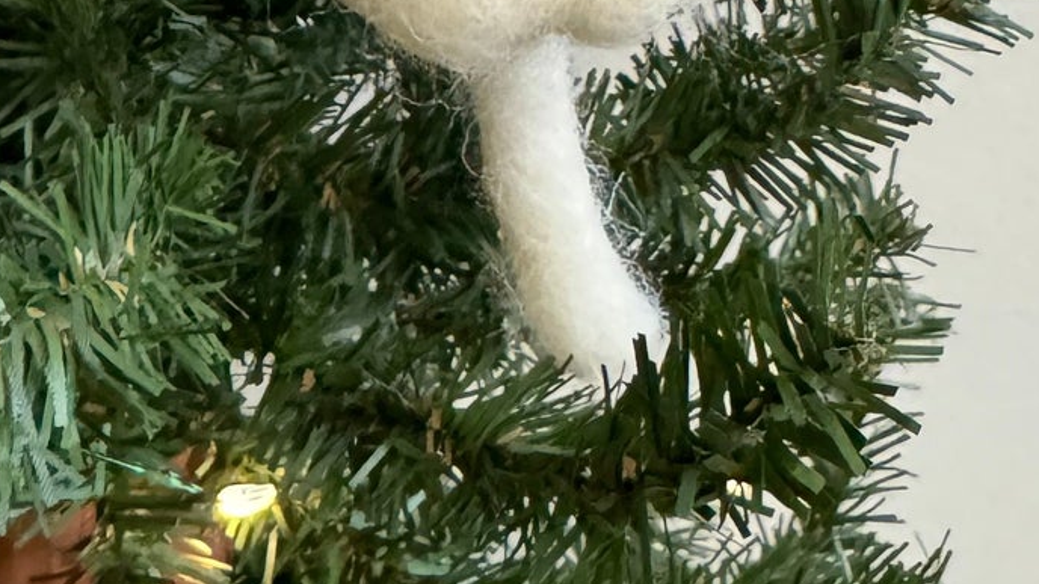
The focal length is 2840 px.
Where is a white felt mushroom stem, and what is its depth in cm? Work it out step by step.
Pixel: (554, 215)
Edges: (512, 58), (603, 371)
Span in pixels = √((603 − 512)² + (371 − 58)²) = 326 px
Real span ≈ 3.6 cm
Depth = focal length × real span / span in pixels = 2840 × 3.6 / 326 = 31.4 cm
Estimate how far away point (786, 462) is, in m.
0.254
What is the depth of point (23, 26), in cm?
31.6
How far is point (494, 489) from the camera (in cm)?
28.6
